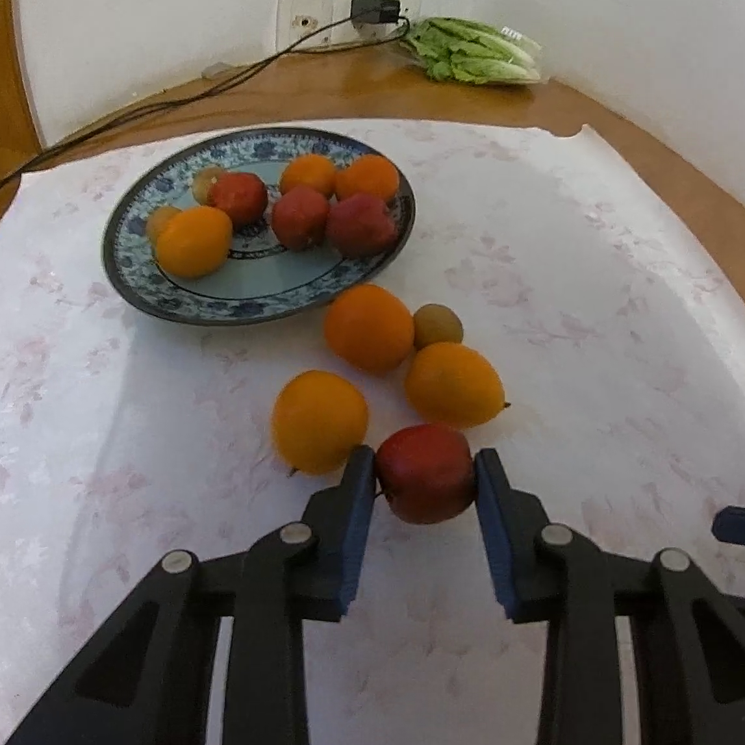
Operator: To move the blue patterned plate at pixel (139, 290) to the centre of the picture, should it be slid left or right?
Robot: right
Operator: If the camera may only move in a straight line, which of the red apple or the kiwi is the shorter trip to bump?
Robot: the red apple
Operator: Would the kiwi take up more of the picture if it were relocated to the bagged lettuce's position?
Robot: no
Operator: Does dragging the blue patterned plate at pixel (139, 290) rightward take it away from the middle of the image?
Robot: no
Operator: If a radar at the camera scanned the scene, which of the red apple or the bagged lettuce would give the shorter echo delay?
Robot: the red apple
